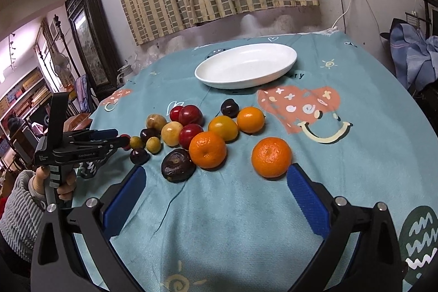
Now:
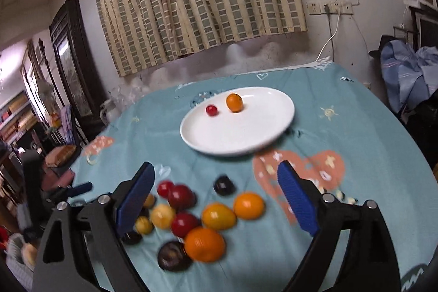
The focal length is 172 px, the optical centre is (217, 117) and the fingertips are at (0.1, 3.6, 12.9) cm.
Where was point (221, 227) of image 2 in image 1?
[224, 135]
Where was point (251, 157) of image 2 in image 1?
[256, 90]
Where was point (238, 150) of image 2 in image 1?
[244, 81]
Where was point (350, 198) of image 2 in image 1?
[345, 122]
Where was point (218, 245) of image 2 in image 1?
[220, 146]
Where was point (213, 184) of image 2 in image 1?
[220, 108]
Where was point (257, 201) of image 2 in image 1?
[258, 113]
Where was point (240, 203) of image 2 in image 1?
[243, 115]
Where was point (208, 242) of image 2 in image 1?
[210, 139]
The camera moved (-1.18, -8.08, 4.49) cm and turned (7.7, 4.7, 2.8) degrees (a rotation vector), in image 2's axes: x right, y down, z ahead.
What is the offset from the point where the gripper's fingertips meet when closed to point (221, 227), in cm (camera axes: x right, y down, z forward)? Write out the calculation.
In image 1: (224, 135)
Lens distortion: too large to triangulate
Depth by eye ≈ 18.0 cm
Right of the camera ≈ 0.5 cm
Down from the camera ≈ 13.6 cm
From the fingertips = (right, down, depth) - fingertips = (0.5, 13.6, 18.0) - (0.1, 3.6, 12.9) = (0.4, 10.0, 5.1) cm
Is that point where the fingertips would close? no
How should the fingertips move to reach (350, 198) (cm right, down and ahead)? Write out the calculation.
In image 1: (345, 122)
Lens distortion: too large to triangulate
Depth by eye ≈ 15.3 cm
Right of the camera ≈ 17.2 cm
Down from the camera ≈ 10.6 cm
From the fingertips = (right, down, depth) - fingertips = (17.2, 10.6, 15.3) - (0.1, 3.6, 12.9) = (17.1, 7.0, 2.4) cm
Is that point where the fingertips would close? no
